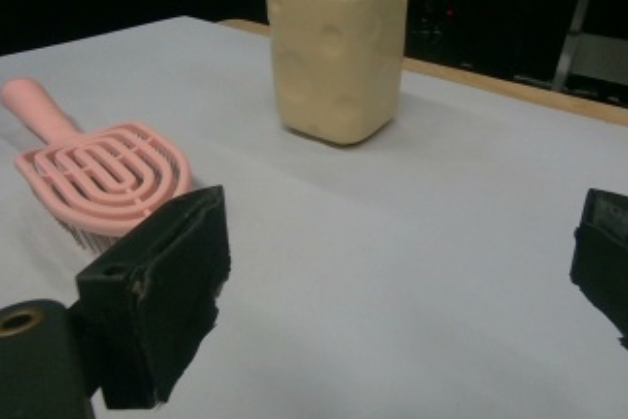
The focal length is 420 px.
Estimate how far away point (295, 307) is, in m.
0.200
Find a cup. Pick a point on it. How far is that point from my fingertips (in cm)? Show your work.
Where the fingertips would meet: at (391, 212), depth ≈ 11.2 cm
Cup: at (336, 10), depth ≈ 26.4 cm
Ahead = object depth - fingertip depth = 26.4 - 11.2 = 15.2 cm
Right of the fingertips ≈ -2.2 cm
Down from the fingertips ≈ -11.8 cm
Straight-line distance = sqrt(ahead^2 + right^2 + down^2) = sqrt(15.2^2 + (-2.2)^2 + (-11.8)^2) = 19.4 cm
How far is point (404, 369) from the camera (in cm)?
17.5
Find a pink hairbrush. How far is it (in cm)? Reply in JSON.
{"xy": [103, 175], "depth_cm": 23.2}
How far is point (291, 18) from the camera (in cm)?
28.2
